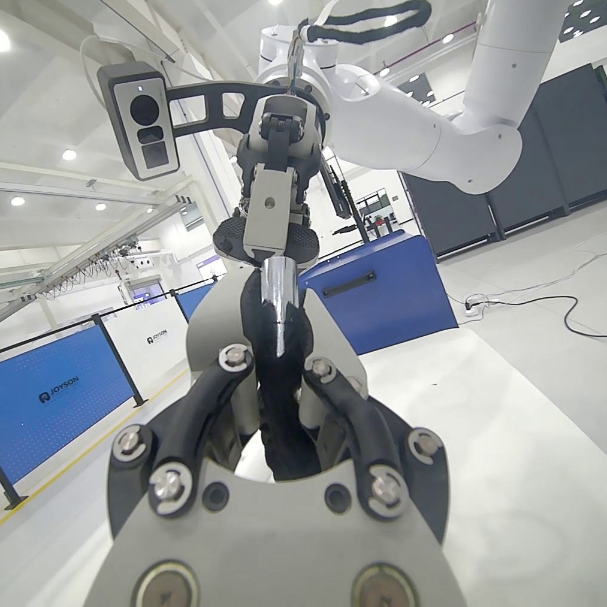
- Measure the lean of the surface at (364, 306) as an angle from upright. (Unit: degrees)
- 2 degrees.
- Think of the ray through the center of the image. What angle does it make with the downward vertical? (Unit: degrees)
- 82 degrees.
